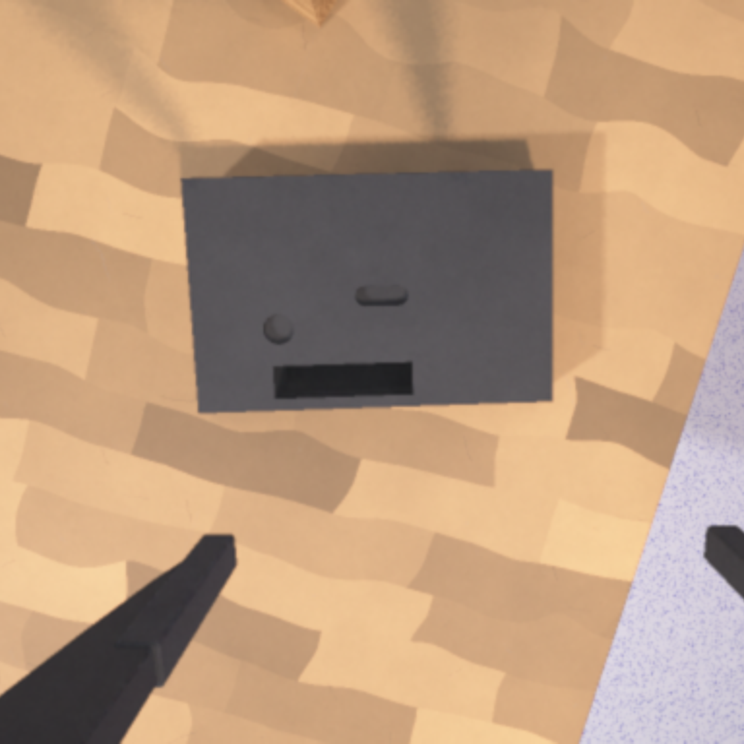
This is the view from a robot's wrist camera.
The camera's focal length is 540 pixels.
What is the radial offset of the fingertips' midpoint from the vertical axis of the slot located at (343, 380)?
2.1 inches.
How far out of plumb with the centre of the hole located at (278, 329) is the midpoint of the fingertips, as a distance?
3.7 inches.
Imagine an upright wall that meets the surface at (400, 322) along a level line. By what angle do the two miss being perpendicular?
0 degrees.
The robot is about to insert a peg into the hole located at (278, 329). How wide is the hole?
0.6 inches.
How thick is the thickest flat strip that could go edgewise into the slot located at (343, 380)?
0.7 inches.
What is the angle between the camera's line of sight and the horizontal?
83 degrees.
